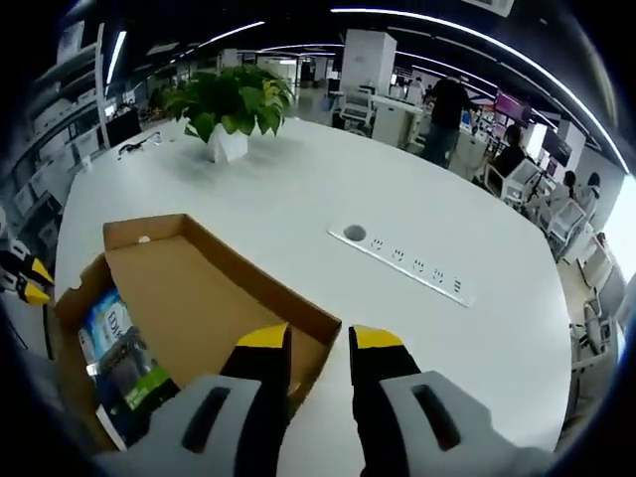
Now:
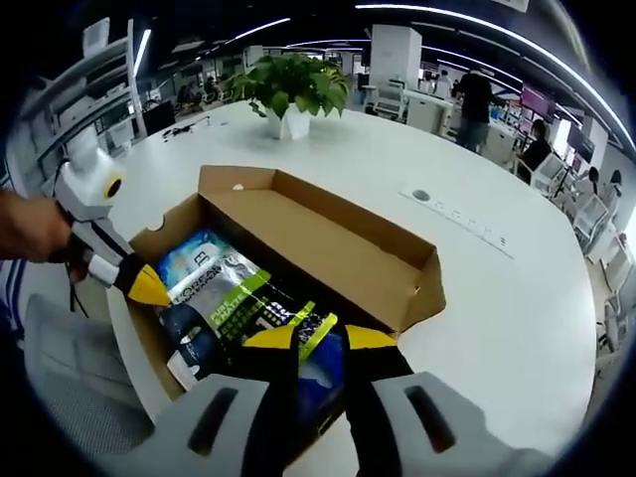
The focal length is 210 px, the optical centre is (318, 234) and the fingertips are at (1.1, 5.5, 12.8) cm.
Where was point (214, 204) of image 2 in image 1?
[111, 269]
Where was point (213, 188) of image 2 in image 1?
[117, 245]
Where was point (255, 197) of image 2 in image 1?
[159, 251]
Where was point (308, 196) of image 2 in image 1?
[208, 248]
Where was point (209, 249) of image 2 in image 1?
[118, 311]
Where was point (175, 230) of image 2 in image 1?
[92, 287]
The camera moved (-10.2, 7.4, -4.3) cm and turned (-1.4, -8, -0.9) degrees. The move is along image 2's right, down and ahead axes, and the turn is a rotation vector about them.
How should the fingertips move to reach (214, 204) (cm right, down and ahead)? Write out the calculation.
In image 1: (111, 269)
Lens distortion: too large to triangulate
Depth ≈ 23.6 cm
Right of the camera ≈ -13.0 cm
Down from the camera ≈ -3.8 cm
Offset = (right, down, depth) − fingertips = (-13.0, -3.8, 23.6) − (1.1, 5.5, 12.8) = (-14.1, -9.3, 10.8) cm
Between the fingers? no
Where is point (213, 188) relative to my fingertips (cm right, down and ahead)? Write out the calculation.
In image 1: (117, 245)
Lens distortion: too large to triangulate
Depth ≈ 27.8 cm
Right of the camera ≈ -15.6 cm
Down from the camera ≈ -6.9 cm
Offset = (right, down, depth) − fingertips = (-15.6, -6.9, 27.8) − (1.1, 5.5, 12.8) = (-16.7, -12.4, 15.0) cm
Between the fingers? no
